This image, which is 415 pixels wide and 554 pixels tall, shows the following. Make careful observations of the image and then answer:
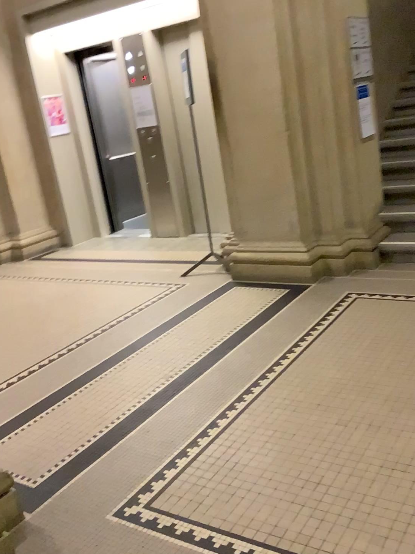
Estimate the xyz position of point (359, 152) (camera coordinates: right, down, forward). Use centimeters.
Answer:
(116, -95, 458)

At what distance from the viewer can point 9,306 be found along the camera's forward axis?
5014 millimetres

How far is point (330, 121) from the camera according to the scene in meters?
4.41

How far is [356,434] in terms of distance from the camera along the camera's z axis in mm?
2514

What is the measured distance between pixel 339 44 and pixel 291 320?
6.72ft

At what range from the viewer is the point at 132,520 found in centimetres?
222

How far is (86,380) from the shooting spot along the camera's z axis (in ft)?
11.3

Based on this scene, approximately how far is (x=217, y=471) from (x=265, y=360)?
994 millimetres

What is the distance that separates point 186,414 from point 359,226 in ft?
7.98

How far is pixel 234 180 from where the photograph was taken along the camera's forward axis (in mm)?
4706

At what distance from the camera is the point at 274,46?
4.15m

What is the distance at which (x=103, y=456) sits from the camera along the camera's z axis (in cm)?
265

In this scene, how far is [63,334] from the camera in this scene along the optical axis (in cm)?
422

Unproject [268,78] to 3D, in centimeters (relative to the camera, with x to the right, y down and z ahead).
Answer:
(43, -141, 422)

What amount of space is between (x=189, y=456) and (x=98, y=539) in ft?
1.73

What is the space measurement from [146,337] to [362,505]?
82.7 inches

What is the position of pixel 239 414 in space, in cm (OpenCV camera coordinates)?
(15, 63, 282)

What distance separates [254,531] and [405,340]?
161 centimetres
